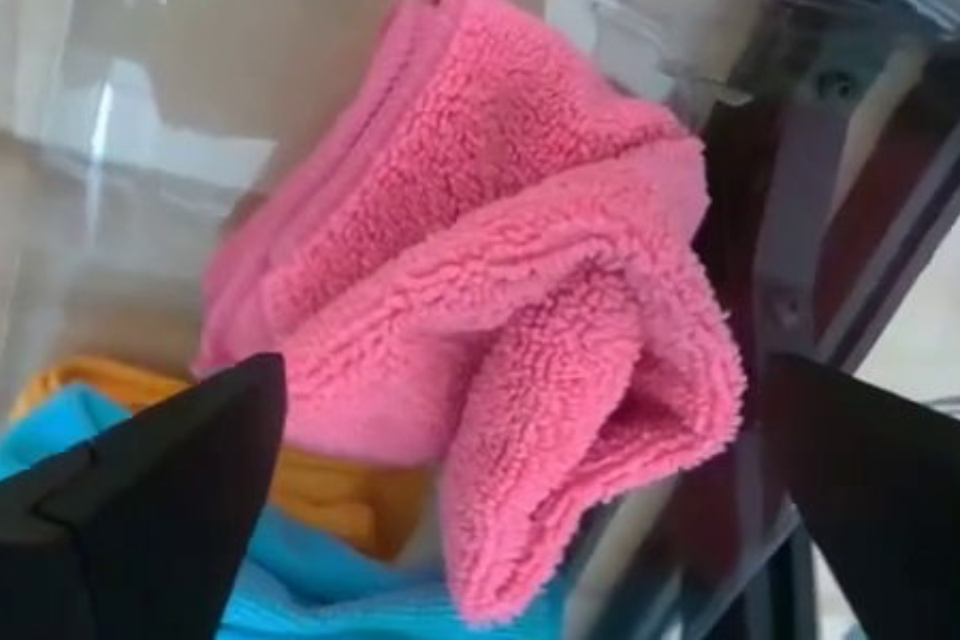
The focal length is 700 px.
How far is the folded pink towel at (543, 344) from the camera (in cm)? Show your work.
Actual size ≈ 9.8 cm
Edge pixels: (319, 141), (681, 469)
Size in the image = √((681 - 319)² + (469 - 141)²) = 488 px
Depth = focal length × actual size / size in the image = 700 × 9.8 / 488 = 14.1 cm
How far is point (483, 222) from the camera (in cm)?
11.9
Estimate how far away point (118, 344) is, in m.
0.180
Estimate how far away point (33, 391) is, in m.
0.175
